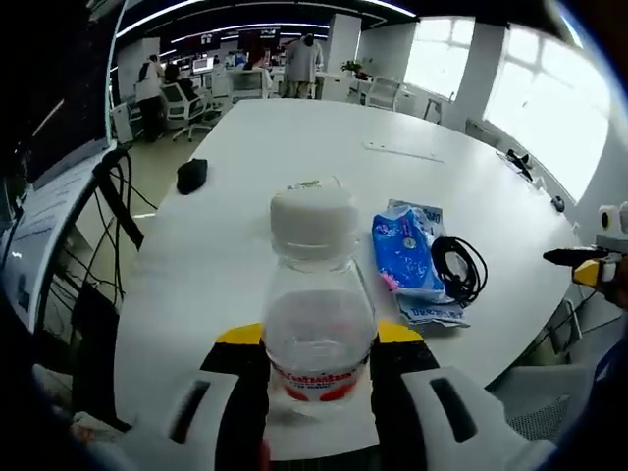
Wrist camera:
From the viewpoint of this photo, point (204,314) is 0.19 m away.
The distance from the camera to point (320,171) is 0.40 m.
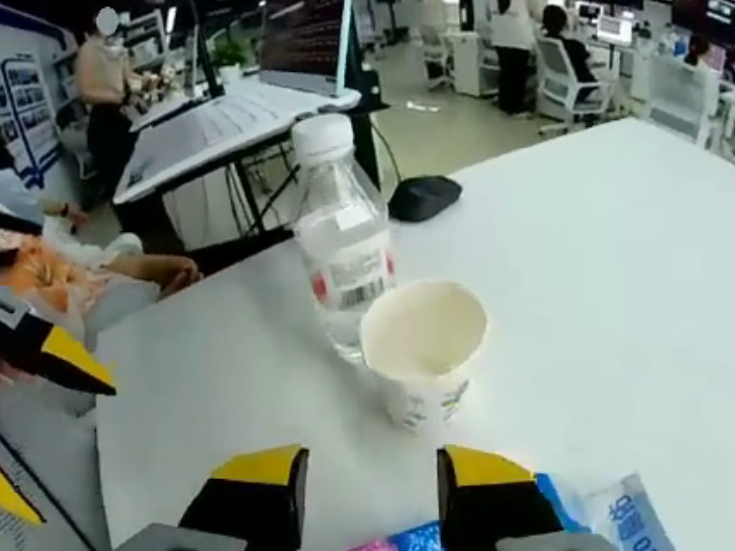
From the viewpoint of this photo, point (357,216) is 0.20 m away.
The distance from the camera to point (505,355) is 0.26 m.
